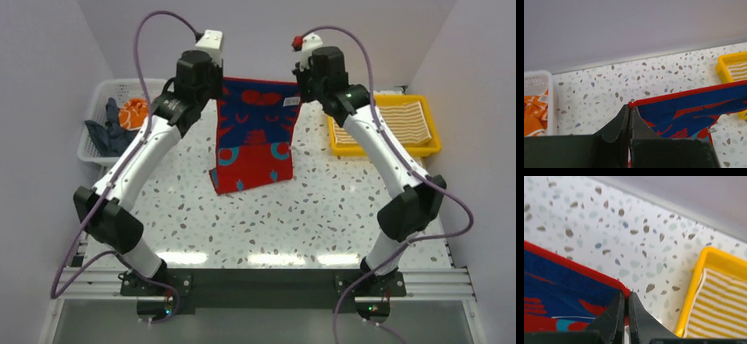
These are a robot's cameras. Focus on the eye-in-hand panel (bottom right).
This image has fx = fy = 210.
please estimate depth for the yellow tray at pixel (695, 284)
16.4 inches.
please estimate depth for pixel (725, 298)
17.9 inches.
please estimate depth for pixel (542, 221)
18.3 inches.
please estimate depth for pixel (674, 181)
19.0 inches.
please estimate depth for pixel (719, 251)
17.3 inches.
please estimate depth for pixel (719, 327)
17.1 inches.
